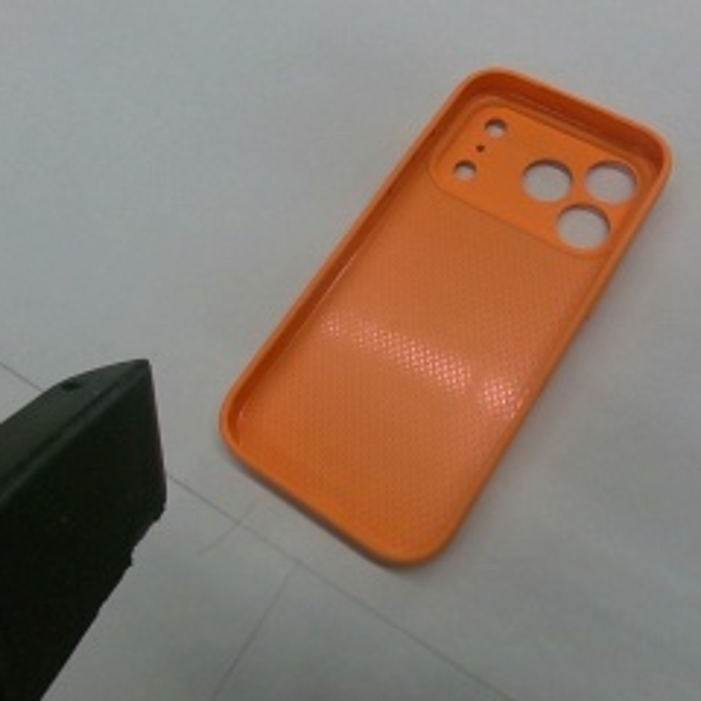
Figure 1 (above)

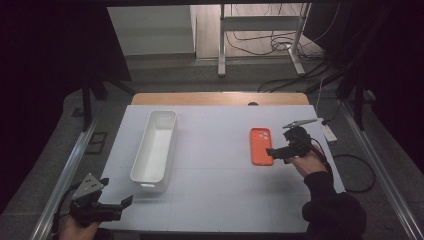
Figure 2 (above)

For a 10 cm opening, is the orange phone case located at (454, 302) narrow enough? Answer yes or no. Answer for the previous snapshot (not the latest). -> Yes.
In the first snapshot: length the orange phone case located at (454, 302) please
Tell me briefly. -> That's around 15.7 cm.
